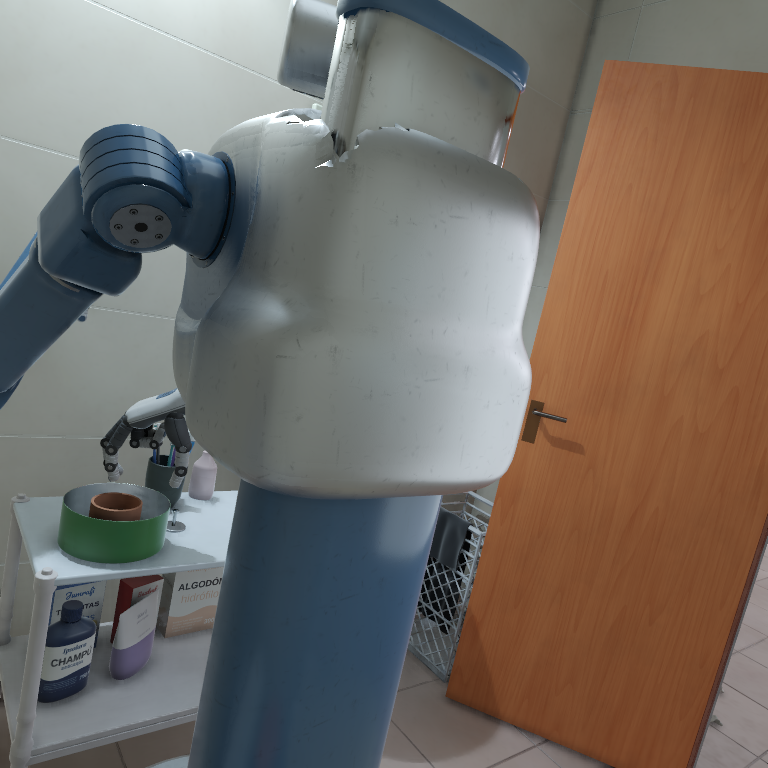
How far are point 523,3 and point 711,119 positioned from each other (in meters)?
0.828

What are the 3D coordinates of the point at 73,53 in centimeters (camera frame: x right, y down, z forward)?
(-69.0, -73.4, 135.6)

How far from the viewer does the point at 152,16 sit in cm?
142.9

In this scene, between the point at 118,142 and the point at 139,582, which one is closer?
the point at 118,142

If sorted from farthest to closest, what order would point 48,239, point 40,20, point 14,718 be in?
point 40,20 > point 14,718 > point 48,239

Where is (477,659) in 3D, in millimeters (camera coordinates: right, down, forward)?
(300, 885, 1961)

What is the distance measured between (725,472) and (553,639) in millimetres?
712

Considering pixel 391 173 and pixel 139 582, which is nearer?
pixel 391 173

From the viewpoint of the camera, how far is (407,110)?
643 mm

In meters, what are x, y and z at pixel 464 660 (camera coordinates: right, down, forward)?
(0.260, 0.895, 1.975)

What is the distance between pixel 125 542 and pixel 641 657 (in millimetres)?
1495

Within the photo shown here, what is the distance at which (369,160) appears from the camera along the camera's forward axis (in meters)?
0.575

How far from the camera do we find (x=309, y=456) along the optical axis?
586 millimetres

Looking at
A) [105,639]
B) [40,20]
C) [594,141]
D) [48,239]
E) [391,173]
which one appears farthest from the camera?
[594,141]

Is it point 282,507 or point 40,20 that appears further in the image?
point 40,20

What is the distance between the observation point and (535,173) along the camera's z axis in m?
2.305

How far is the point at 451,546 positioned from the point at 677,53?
1.810 metres

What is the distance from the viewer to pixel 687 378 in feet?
5.602

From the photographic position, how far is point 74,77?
1.368 metres

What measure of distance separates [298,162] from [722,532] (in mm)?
1638

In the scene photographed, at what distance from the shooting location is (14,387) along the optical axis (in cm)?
95.1

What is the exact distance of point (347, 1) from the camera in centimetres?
62.8

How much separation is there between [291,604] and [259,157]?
1.663 feet
